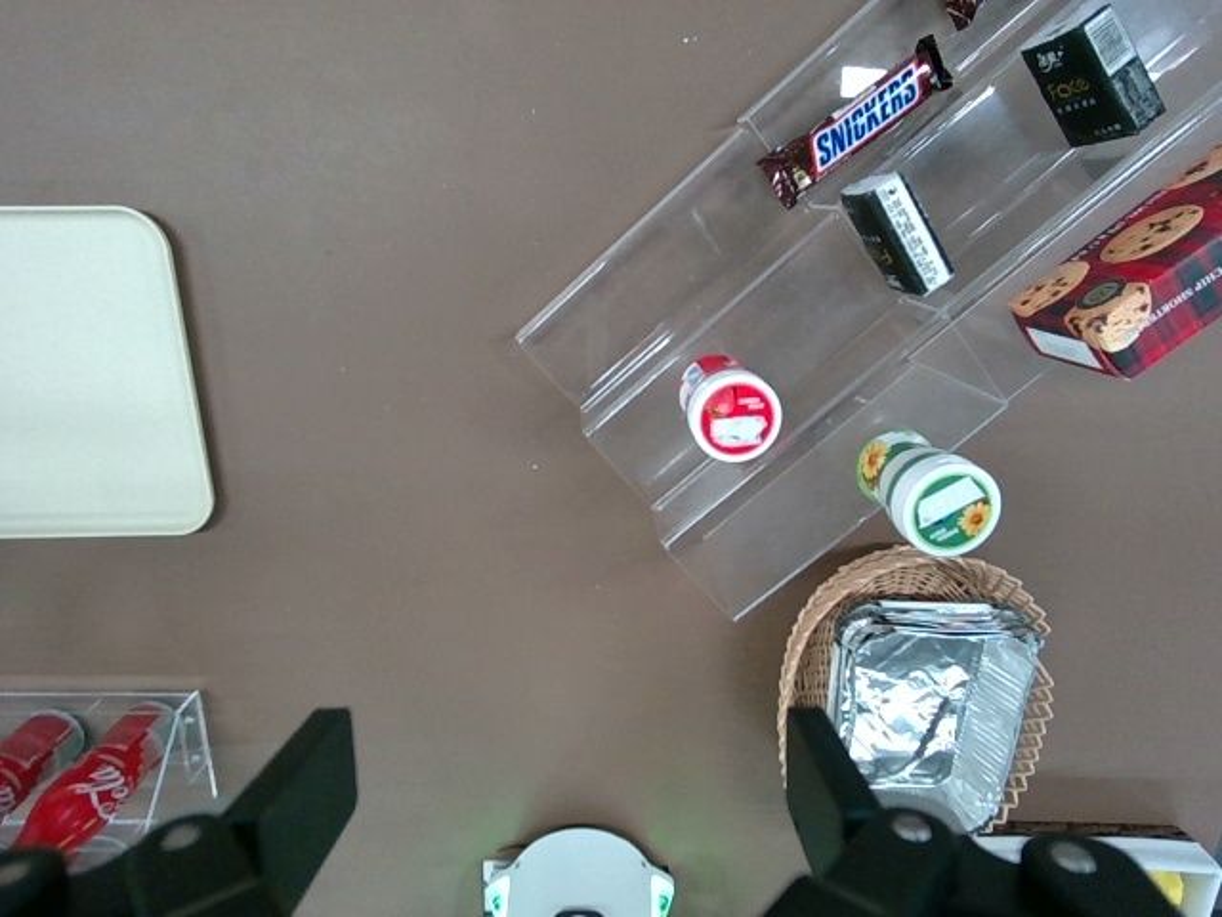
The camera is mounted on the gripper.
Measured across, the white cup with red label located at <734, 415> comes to 0.047 metres.
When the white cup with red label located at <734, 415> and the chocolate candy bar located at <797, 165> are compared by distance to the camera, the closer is the white cup with red label.
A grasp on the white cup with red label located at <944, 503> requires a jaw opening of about 0.047 metres.
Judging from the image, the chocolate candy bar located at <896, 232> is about 0.078 metres long.
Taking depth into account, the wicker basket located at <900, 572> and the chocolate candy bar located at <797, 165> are 0.350 metres apart.
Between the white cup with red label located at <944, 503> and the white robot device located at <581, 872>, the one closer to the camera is the white cup with red label.
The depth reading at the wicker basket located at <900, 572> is 0.648 metres.
